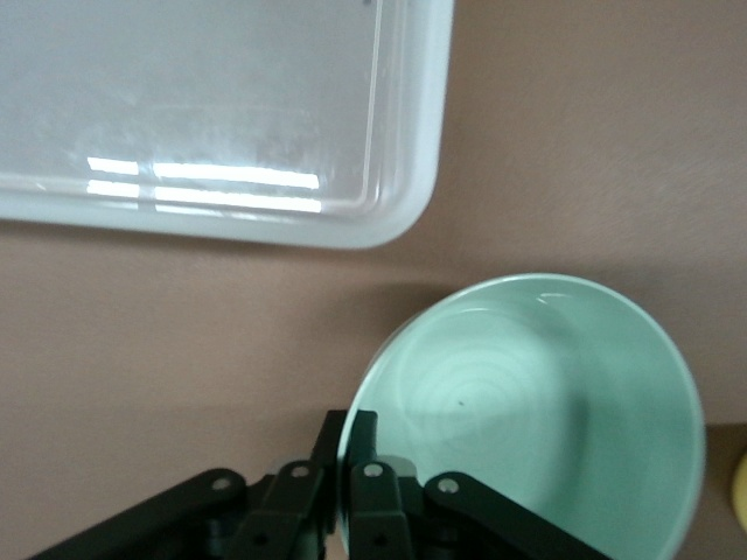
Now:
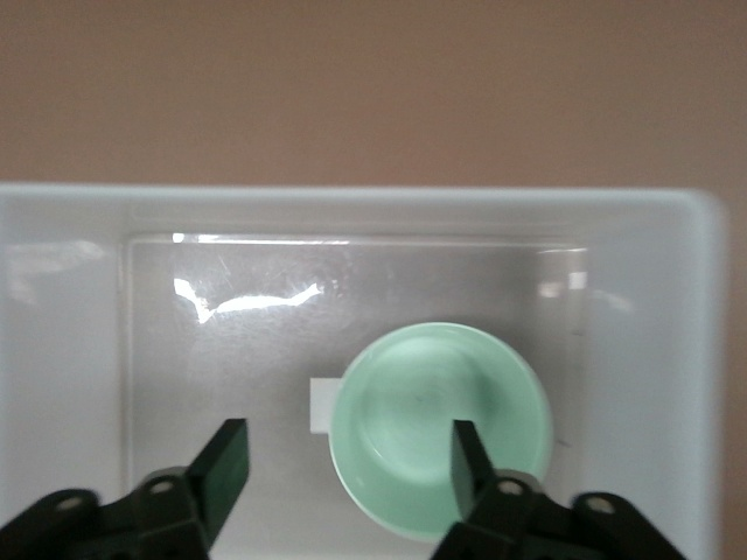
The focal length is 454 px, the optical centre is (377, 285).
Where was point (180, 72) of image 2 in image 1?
out of view
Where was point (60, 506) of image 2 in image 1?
on the gripper
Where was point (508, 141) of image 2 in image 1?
out of view
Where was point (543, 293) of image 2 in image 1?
out of view
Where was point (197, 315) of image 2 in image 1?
out of view
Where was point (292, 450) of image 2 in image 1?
out of view
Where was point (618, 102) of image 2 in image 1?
out of view
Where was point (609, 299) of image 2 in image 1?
out of view
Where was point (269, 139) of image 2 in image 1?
out of view
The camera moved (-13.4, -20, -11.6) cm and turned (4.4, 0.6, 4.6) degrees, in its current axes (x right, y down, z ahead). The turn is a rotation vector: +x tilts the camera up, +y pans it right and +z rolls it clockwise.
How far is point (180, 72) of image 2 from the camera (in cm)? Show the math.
In image 1: out of view, so can't triangulate
Estimated depth ≈ 29.1 cm
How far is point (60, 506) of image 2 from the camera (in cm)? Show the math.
In image 1: it moves with the camera, so can't triangulate
Estimated depth ≈ 10.1 cm
